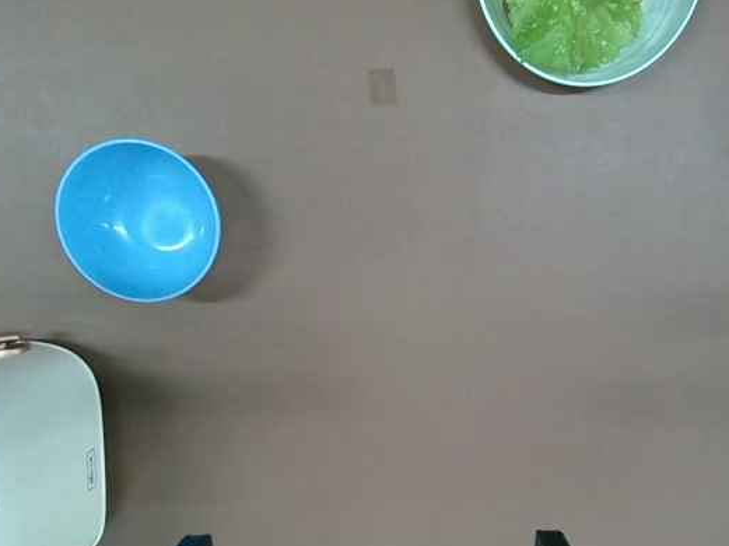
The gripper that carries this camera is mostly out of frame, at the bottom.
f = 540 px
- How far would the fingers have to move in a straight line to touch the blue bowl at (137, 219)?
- 444 mm
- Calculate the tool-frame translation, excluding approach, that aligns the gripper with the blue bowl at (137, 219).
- 242 mm to the left / 142 mm up
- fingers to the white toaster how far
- 404 mm
